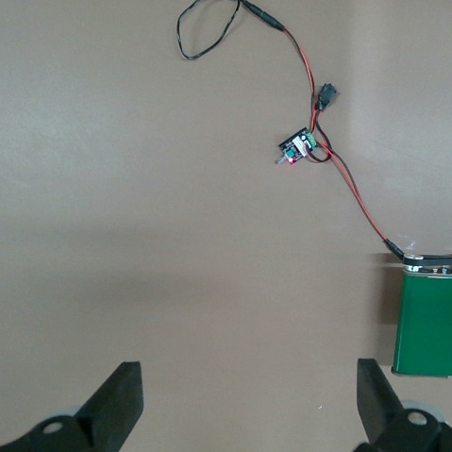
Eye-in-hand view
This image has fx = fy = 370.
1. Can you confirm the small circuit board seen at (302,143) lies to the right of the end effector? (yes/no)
Yes
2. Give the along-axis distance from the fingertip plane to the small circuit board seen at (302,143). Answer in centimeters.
Roughly 39 centimetres.
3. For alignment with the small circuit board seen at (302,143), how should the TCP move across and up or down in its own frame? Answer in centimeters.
Right: 5 centimetres, up: 16 centimetres.
